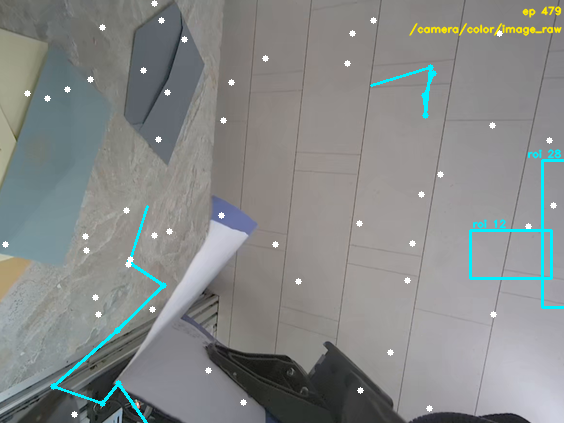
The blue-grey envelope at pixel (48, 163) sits 33 cm from the camera.
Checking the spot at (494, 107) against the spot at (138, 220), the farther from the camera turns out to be the spot at (494, 107).
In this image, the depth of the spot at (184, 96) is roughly 58 cm.
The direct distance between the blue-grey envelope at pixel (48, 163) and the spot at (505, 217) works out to 72 cm.
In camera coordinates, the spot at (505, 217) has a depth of 66 cm.
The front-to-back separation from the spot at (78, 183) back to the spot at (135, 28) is 7 cm.
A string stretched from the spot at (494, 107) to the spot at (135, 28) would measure 60 cm.
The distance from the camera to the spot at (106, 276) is 44 cm.
